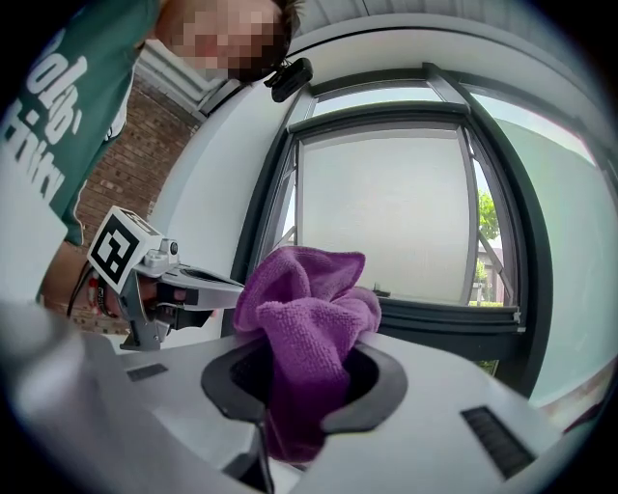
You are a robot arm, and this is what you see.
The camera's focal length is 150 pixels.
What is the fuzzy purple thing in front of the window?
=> It is a bunched-up cloth, like a small towel.
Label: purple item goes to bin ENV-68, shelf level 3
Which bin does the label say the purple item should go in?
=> Bin ENV-68
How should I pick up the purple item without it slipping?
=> Pinch a thick fold firmly.
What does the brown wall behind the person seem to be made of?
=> It seems to be made of bricks.
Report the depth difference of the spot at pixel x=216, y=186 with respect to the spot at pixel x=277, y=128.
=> approximately -20.4 cm
